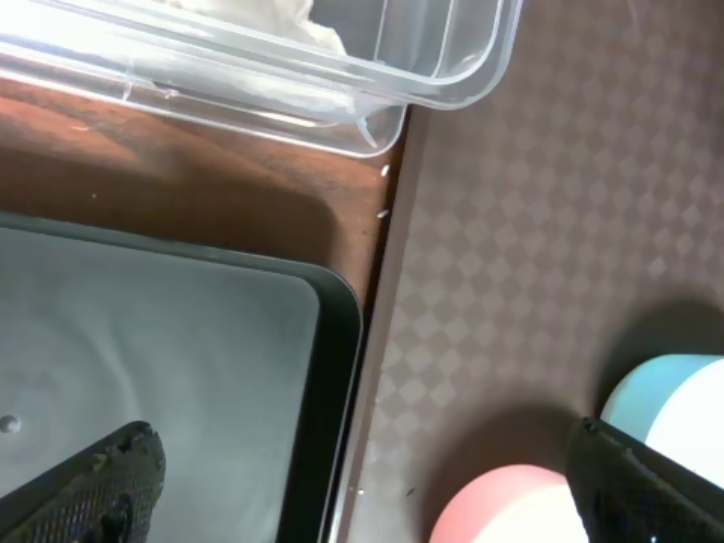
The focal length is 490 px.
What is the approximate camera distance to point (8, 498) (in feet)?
0.216

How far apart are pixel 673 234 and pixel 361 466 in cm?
23.0

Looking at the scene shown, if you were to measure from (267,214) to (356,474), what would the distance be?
0.139 meters

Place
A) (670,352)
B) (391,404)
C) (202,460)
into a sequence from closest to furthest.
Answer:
1. (202,460)
2. (391,404)
3. (670,352)

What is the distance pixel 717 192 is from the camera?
302mm

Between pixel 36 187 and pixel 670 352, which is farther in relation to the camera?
pixel 670 352

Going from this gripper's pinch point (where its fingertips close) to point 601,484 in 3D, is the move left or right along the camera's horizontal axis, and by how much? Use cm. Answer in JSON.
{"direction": "right", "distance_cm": 4.2}

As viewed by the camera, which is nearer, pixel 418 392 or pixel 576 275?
pixel 418 392

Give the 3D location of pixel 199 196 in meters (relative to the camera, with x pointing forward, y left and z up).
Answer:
(0.221, 0.074, 0.034)

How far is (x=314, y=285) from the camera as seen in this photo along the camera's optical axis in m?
0.234

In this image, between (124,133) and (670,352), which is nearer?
(124,133)

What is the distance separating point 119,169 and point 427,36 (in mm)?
153

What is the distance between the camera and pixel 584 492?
8.9cm

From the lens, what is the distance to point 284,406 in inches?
9.35

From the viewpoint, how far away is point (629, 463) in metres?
0.075

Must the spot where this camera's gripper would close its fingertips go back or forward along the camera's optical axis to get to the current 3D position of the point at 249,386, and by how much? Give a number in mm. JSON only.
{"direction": "forward", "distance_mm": 137}

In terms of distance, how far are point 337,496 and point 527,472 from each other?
10.5cm

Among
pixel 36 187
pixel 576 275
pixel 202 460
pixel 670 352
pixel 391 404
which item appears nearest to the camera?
pixel 36 187

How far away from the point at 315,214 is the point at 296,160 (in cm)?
2.7

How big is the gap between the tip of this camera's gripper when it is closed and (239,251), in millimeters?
130

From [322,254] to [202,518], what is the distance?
0.139 metres

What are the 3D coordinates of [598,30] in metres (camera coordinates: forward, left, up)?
(0.267, -0.129, 0.132)

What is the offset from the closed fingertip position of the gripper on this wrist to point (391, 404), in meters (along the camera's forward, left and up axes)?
(0.158, -0.017, -0.035)

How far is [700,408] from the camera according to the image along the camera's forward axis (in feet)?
0.856

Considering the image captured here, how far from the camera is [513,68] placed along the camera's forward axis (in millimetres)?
255

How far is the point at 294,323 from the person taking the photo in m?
0.235

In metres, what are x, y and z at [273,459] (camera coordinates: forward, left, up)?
(0.238, 0.043, -0.092)
